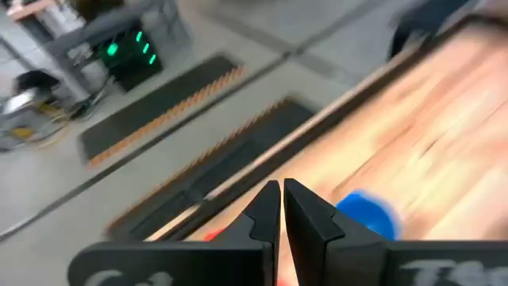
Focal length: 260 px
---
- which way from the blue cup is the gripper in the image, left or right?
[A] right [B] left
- B
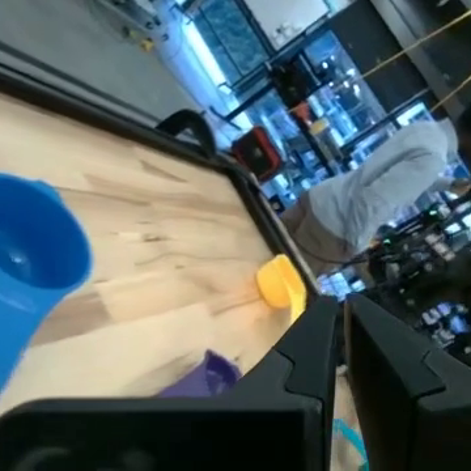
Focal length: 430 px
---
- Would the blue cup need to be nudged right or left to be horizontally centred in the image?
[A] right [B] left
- A
